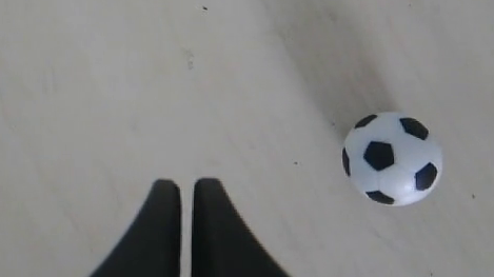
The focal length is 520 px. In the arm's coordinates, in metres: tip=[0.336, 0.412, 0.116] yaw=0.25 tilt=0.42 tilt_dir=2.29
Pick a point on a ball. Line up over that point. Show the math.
Ball: pixel (392, 155)
Where the gripper would land: (232, 154)
Error right in the picture ≈ 0.060 m
Error up in the picture ≈ 0.007 m
Picture right, in the arm's axes = (cos(yaw), sin(yaw)) = (cos(0.25), sin(0.25)) = (0.969, 0.247)
Picture up, in the arm's axes = (-sin(yaw), cos(yaw)) = (-0.247, 0.969)
Move = error right * picture right + error up * picture up = 0.060 * (0.969, 0.247) + 0.007 * (-0.247, 0.969) = (0.056, 0.022) m
Goal = tip + move = (0.336, 0.412) + (0.056, 0.022) = (0.392, 0.434) m
Length of the move = sqrt(0.056^2 + 0.022^2) = 0.060 m
Lined up before moving (within 0.02 m)? 0.060 >= 0.02, so no
